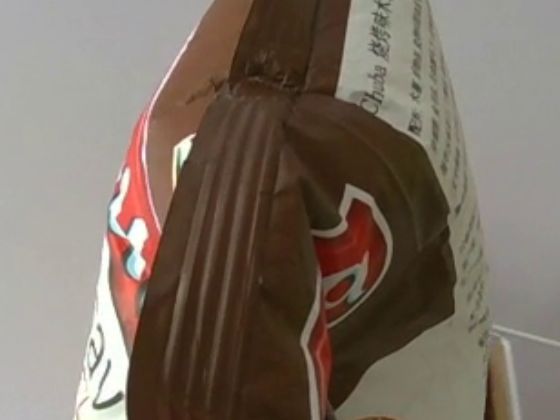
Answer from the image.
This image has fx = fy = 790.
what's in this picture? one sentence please a close-up of a brown, white and red snack packet with chinese writing on one side, against a plain greyish background.
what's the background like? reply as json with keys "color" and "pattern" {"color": "grey", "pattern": "plain"}
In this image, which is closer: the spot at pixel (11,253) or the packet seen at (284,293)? That would be the packet seen at (284,293).
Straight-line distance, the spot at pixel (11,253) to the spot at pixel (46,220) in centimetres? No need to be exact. About 4 cm, straight-line.
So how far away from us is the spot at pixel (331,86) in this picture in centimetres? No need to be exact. Roughly 14 cm.
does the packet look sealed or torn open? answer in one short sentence it looks sealed.
